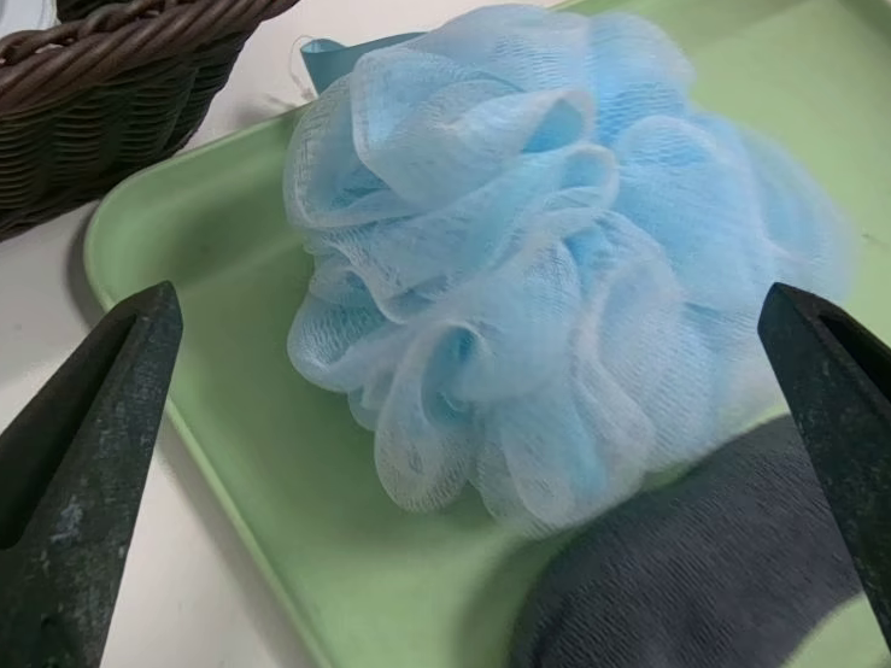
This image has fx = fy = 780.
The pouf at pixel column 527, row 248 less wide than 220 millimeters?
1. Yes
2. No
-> 1
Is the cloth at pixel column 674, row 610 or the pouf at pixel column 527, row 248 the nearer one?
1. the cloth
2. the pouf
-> 2
